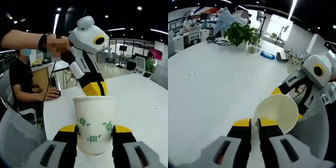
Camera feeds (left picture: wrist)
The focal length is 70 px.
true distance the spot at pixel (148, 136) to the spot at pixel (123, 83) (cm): 50.8
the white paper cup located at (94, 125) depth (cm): 8.1
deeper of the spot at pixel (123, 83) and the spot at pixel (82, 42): spot at pixel (123, 83)
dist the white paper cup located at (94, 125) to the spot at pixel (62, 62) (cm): 71.9
